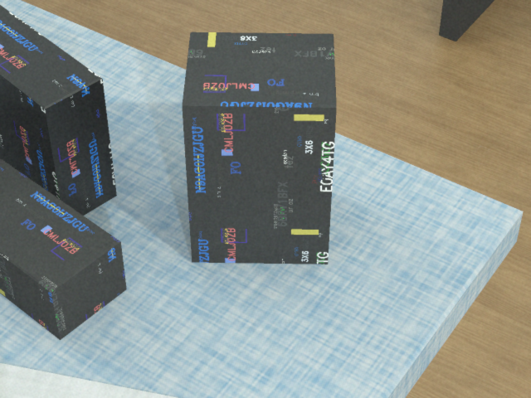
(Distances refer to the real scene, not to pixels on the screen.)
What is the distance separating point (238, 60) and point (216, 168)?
5.6cm

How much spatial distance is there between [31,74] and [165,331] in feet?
0.508

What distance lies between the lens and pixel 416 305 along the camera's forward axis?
0.612 meters

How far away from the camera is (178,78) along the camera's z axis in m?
0.755

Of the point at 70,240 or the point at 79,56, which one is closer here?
the point at 70,240

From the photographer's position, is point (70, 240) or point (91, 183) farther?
point (91, 183)

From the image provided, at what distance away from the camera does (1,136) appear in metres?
0.658

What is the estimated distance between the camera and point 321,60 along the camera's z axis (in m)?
0.582

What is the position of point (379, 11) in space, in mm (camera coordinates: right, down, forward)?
(207, -341, 2080)

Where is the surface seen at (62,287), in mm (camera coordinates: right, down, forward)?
(-101, 44, 573)

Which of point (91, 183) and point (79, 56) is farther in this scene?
point (79, 56)

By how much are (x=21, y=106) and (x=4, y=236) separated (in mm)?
72

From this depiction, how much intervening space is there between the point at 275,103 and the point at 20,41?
0.166m

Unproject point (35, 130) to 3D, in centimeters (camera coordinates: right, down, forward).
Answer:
(-12.4, -3.7, 61.7)

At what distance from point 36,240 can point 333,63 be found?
0.583 feet

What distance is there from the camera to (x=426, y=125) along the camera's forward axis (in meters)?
1.846

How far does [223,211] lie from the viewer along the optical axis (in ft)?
1.987

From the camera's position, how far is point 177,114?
0.727 meters

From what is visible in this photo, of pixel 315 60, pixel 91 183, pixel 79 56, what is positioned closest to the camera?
pixel 315 60

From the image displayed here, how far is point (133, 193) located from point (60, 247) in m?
0.094

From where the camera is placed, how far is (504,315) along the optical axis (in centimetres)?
155.6

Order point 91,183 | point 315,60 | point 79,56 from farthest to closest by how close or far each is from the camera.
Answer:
point 79,56 → point 91,183 → point 315,60

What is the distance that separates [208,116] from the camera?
56.1cm
